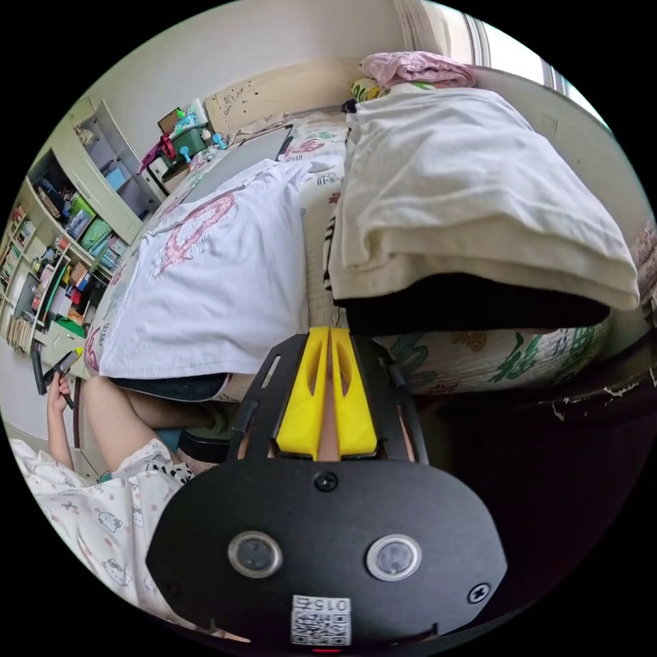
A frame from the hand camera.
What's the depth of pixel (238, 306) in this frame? Around 505 millimetres.
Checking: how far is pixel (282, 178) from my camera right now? 749 millimetres or so.
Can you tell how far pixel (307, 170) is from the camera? Looks like 759 millimetres.
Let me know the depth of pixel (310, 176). About 735 millimetres from the camera.
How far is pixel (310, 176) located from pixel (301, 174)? roughly 57 millimetres
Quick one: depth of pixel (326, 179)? 704 millimetres from the camera.
